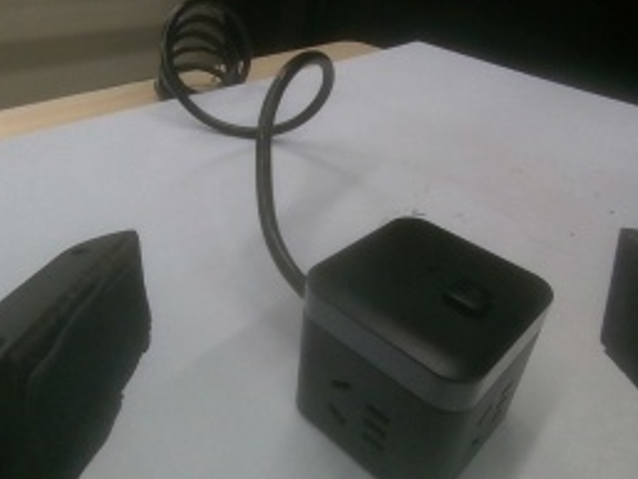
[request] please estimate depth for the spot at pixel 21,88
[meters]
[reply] It's 1.396 meters away.
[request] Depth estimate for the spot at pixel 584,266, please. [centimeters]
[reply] I'd estimate 27.7 centimeters.
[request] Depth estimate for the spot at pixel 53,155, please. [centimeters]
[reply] I'd estimate 32.6 centimeters.
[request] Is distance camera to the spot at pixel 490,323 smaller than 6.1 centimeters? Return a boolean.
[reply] false
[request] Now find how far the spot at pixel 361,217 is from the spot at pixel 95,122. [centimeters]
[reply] Looks like 20.0 centimeters.
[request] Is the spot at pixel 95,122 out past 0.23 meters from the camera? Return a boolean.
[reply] true
